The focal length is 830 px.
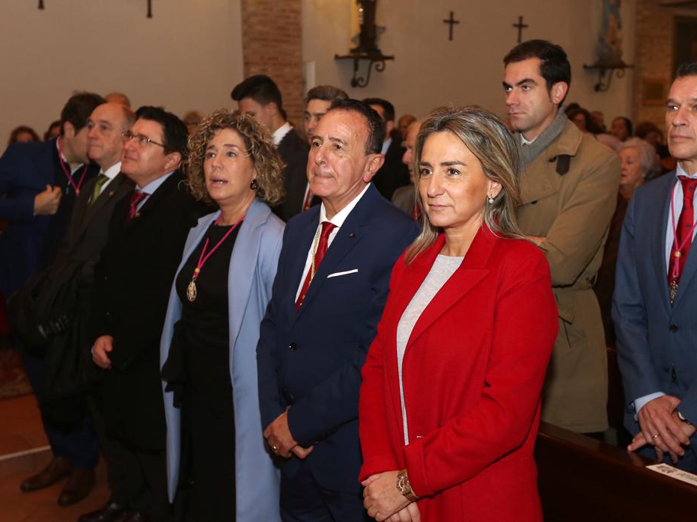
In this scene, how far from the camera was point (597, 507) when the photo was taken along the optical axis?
2178 mm

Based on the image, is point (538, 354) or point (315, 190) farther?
point (315, 190)

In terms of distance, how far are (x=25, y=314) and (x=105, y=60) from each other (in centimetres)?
559

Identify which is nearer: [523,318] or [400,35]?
[523,318]

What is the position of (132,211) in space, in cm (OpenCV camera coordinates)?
(-89, -21, 349)

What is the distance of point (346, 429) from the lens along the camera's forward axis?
243cm

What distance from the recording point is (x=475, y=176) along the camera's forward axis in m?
1.91

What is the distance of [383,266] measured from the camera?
2.43 m

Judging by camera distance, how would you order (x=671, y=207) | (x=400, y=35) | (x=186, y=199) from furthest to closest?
(x=400, y=35) → (x=186, y=199) → (x=671, y=207)

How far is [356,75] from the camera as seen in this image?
1026 cm

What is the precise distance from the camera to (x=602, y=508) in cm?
216

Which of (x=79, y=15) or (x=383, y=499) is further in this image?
(x=79, y=15)

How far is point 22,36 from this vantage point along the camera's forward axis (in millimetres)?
8159

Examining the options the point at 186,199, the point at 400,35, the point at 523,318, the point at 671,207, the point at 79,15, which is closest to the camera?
the point at 523,318

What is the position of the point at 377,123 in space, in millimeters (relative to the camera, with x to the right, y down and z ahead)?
(93, -439, 2653)

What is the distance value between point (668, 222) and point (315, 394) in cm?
114

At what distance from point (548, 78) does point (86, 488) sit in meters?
2.94

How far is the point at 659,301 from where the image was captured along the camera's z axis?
7.77 ft

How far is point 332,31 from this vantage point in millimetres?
10009

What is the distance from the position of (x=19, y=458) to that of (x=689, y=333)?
3.65 m

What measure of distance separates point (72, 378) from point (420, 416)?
7.08ft

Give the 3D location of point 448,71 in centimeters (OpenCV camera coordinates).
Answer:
(132, -252, 1103)

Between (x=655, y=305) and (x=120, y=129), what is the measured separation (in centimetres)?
257
